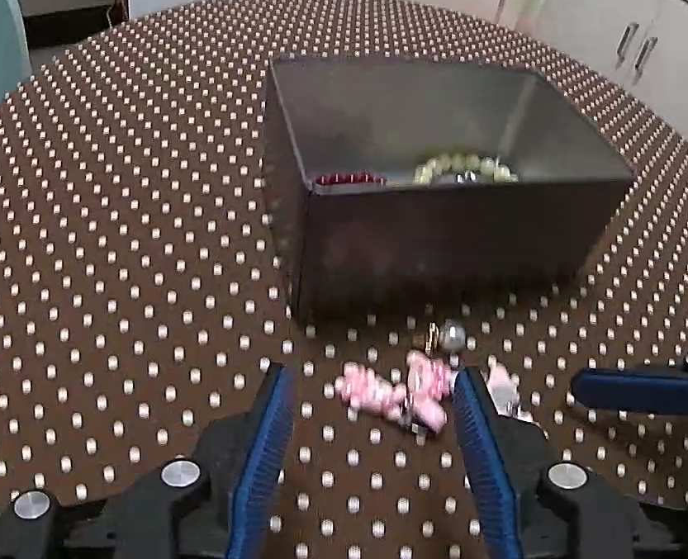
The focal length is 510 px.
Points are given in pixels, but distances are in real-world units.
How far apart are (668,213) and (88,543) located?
351 mm

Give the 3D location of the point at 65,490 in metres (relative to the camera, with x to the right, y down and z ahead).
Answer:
(-0.092, 0.070, 0.139)

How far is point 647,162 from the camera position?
330 millimetres

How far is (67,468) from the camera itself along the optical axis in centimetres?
14.5

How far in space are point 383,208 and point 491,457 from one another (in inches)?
3.70

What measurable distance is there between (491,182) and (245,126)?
6.75 inches

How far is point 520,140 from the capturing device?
262 millimetres

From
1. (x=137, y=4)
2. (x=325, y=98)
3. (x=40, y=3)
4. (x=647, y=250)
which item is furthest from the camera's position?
(x=40, y=3)

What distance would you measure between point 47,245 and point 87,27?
85.47 inches

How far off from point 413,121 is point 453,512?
0.603 feet

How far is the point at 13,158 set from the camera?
239mm

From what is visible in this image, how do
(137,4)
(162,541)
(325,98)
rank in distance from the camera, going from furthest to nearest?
(137,4) > (325,98) > (162,541)

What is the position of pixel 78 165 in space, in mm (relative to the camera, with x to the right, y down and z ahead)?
(-144, -59, 241)

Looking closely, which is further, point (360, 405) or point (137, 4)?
point (137, 4)

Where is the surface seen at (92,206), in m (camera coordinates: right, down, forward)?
(-0.123, -0.034, 0.224)

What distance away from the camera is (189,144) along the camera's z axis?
0.264 m

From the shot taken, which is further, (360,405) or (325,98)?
(325,98)

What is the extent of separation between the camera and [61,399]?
0.161 m

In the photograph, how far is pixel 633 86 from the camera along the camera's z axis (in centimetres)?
97.8

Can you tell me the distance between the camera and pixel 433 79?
23.1 cm

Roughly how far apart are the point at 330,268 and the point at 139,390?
3.22 inches

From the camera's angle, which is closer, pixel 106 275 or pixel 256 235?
pixel 106 275

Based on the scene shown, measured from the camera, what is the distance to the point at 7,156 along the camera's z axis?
0.784ft
